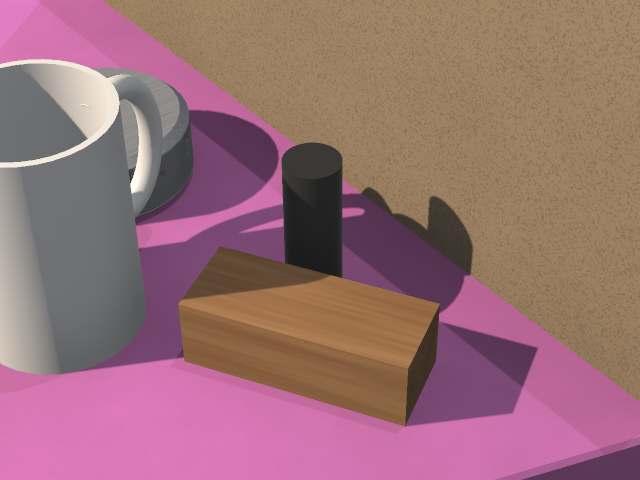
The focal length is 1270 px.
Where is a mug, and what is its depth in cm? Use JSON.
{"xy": [70, 214], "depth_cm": 45.8}
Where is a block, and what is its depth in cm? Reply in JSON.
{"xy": [310, 334], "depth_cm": 47.5}
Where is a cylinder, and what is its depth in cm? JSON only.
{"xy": [313, 207], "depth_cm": 50.6}
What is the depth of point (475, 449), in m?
0.47
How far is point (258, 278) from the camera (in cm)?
50.0
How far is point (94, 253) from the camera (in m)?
0.47
